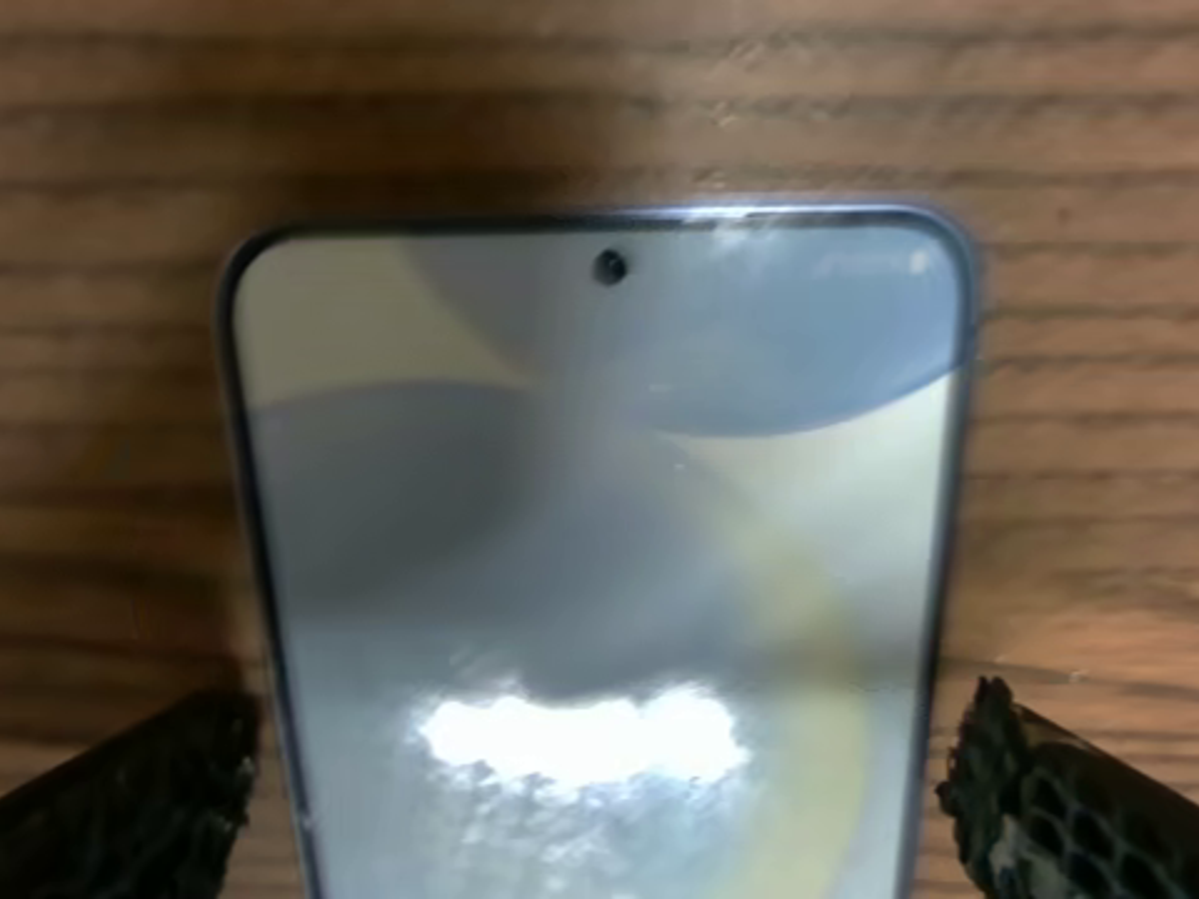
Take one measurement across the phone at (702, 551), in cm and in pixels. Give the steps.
True size: about 8.0 cm
Opposite edges: (256, 551), (945, 551)
Size in pixels = 945 - 256 = 689 px
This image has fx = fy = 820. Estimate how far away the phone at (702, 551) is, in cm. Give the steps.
Depth = focal length * true size / size in pixels = 820 * 8.0 / 689 = 9.5 cm
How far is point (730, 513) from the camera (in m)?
0.09
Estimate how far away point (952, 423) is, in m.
0.09
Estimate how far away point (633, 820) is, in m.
0.10
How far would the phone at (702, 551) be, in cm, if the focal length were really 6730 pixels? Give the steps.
Depth = focal length * true size / size in pixels = 6730 * 8.0 / 689 = 78.1 cm
